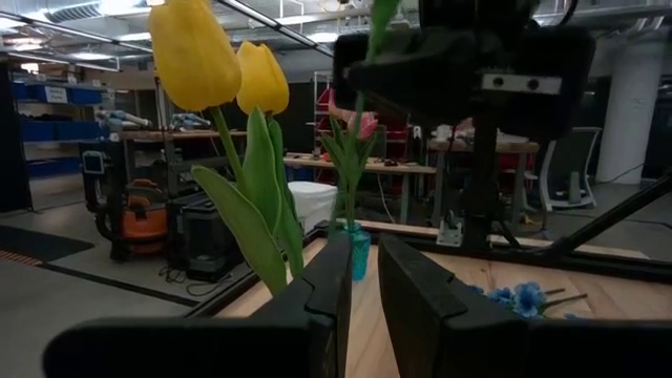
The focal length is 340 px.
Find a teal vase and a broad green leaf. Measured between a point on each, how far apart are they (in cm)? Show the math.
Teal vase: at (360, 268), depth ≈ 62.9 cm
Broad green leaf: at (265, 195), depth ≈ 18.0 cm
Gap across the image ≈ 16.1 cm
Depth gap = 62.9 - 18.0 = 44.9 cm
Straight-line distance = sqrt(gap across the image^2 + depth gap^2) = sqrt(16.1^2 + 44.9^2) = 47.7 cm
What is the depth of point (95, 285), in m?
2.24
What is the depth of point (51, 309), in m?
1.95
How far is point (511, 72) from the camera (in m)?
0.22
